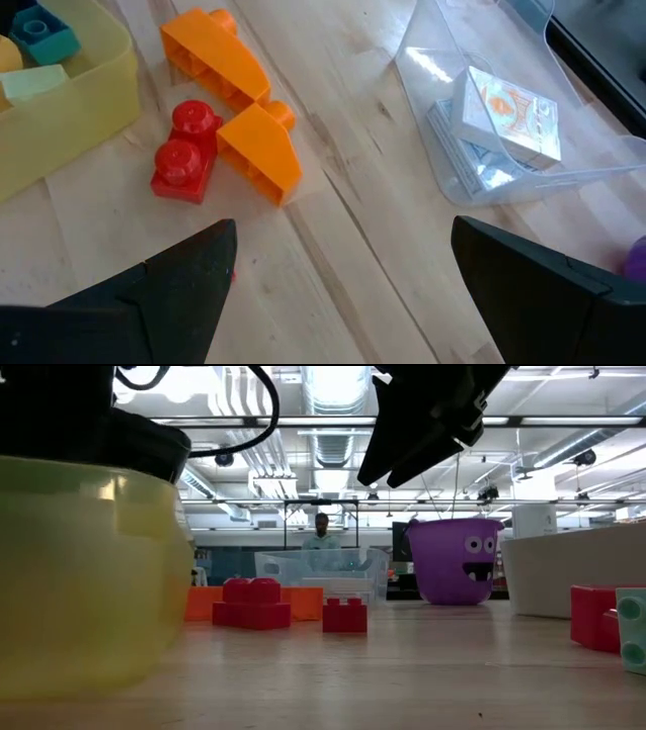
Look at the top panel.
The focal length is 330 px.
Q1. How far apart are the jaw tips and the red brick at (184, 152)? Use a full sentence.
A1. From the end effector fingertips to the red brick at (184, 152) it is 13.9 centimetres.

Q2. Work out how far the orange wedge at (261, 152) is from the camera's viewpoint. Use a full sentence.
A2. The orange wedge at (261, 152) sits 22.2 centimetres from the camera.

Q3. which way to nudge the arm for the orange wedge at (261, 152), left or right
Use a full sentence.
A3. To line up with the orange wedge at (261, 152), the gripper must shift left.

